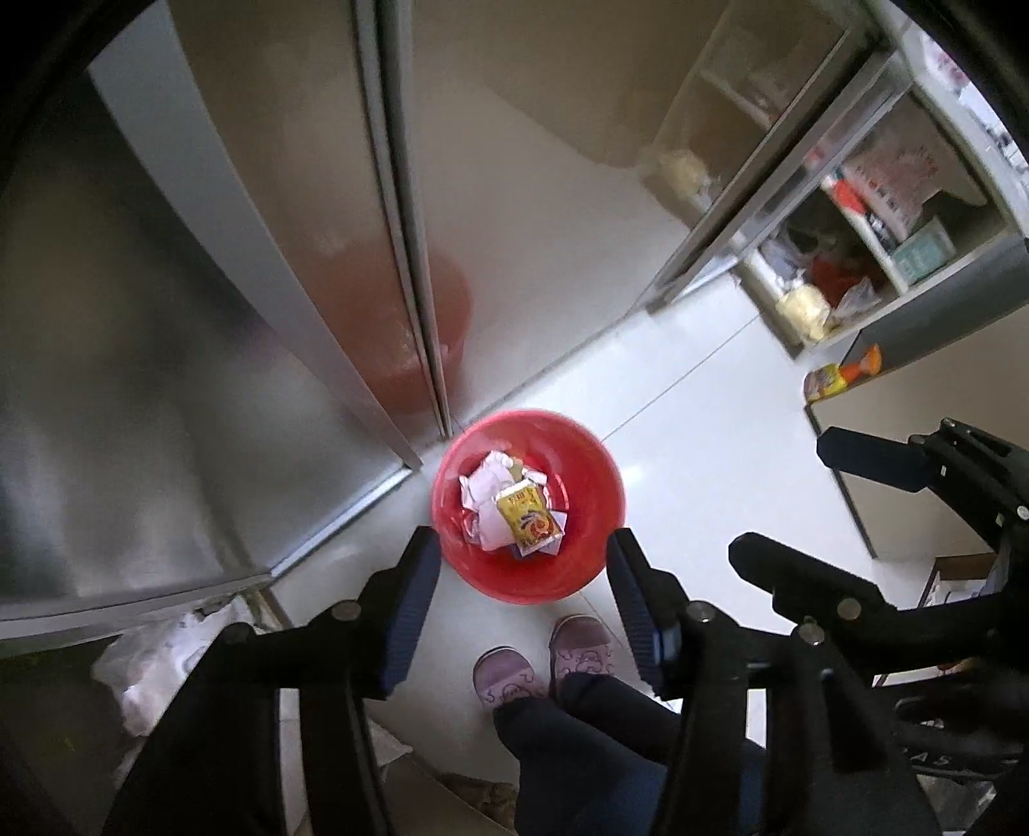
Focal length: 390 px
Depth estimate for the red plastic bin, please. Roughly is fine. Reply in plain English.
The distance between the lens and the red plastic bin is 47 cm.
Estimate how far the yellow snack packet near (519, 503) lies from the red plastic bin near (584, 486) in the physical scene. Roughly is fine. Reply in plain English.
The distance of the red plastic bin near (584, 486) from the yellow snack packet near (519, 503) is about 9 cm.
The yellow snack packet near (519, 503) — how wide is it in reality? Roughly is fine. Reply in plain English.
In reality, the yellow snack packet near (519, 503) is 6 cm wide.
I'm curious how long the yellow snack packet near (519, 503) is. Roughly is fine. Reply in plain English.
Judging from the image, the yellow snack packet near (519, 503) is about 9 cm long.
